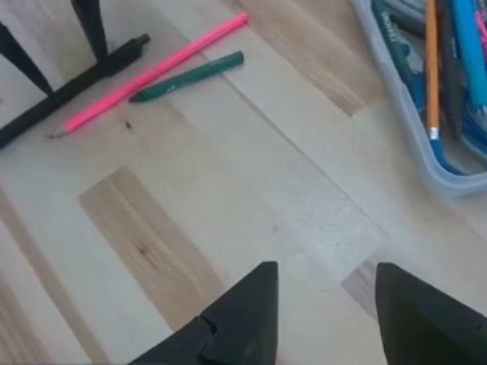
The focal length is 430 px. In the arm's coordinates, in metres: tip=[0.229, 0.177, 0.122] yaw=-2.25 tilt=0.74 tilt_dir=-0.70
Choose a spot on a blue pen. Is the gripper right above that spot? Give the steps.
Blue pen: at (475, 68)
Where the gripper would land: (301, 331)
Offset right in the picture ~ 0.115 m
Offset up in the picture ~ 0.168 m
Picture right, in the arm's axes = (cos(yaw), sin(yaw)) = (cos(-2.25), sin(-2.25)) = (-0.628, -0.778)
Picture up, in the arm's axes = (-sin(yaw), cos(yaw)) = (0.778, -0.628)
Move = offset right * picture right + offset up * picture up = 0.115 * (-0.628, -0.778) + 0.168 * (0.778, -0.628) = (0.058, -0.195) m
Goal = tip + move = (0.229, 0.177) + (0.058, -0.195) = (0.287, -0.018) m
Length of the move = sqrt(0.058**2 + (-0.195)**2) = 0.203 m
Lined up (within 0.02 m)? 0.203 >= 0.02, so no
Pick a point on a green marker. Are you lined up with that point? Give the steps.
Green marker: at (220, 65)
Where the gripper would land: (301, 331)
Offset right in the picture ~ -0.058 m
Offset up in the picture ~ 0.188 m
Picture right, in the arm's axes = (cos(yaw), sin(yaw)) = (cos(-2.25), sin(-2.25)) = (-0.628, -0.778)
Picture up, in the arm's axes = (-sin(yaw), cos(yaw)) = (0.778, -0.628)
Move = offset right * picture right + offset up * picture up = -0.058 * (-0.628, -0.778) + 0.188 * (0.778, -0.628) = (0.183, -0.073) m
Goal = tip + move = (0.229, 0.177) + (0.183, -0.073) = (0.412, 0.104) m
Length of the move = sqrt(0.183**2 + (-0.073)**2) = 0.197 m
Lined up (within 0.02 m)? 0.197 >= 0.02, so no
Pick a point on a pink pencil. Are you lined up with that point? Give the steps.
Pink pencil: at (160, 69)
Where the gripper would land: (301, 331)
Offset right in the picture ~ -0.102 m
Offset up in the picture ~ 0.185 m
Picture right, in the arm's axes = (cos(yaw), sin(yaw)) = (cos(-2.25), sin(-2.25)) = (-0.628, -0.778)
Picture up, in the arm's axes = (-sin(yaw), cos(yaw)) = (0.778, -0.628)
Move = offset right * picture right + offset up * picture up = -0.102 * (-0.628, -0.778) + 0.185 * (0.778, -0.628) = (0.208, -0.037) m
Goal = tip + move = (0.229, 0.177) + (0.208, -0.037) = (0.437, 0.140) m
Length of the move = sqrt(0.208**2 + (-0.037)**2) = 0.211 m
Lined up (within 0.02 m)? 0.211 >= 0.02, so no
